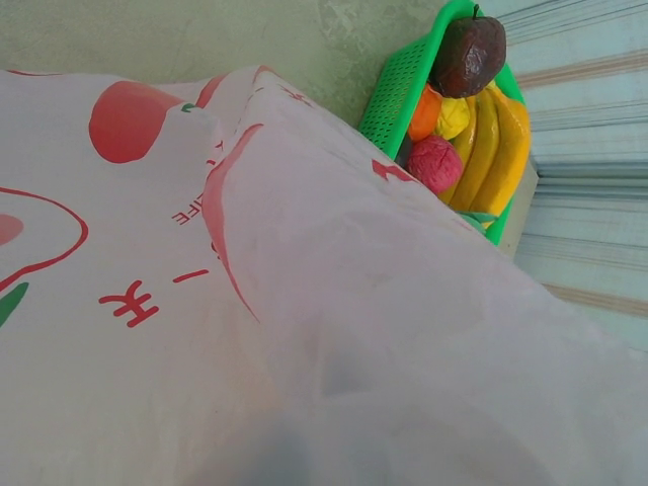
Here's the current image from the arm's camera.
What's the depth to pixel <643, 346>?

Around 26.5 in.

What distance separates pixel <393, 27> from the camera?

Around 19.2 in.

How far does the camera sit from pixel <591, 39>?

Around 22.1 in.

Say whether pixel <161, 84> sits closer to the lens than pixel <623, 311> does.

Yes.

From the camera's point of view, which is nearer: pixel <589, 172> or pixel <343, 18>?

Pixel <343, 18>.

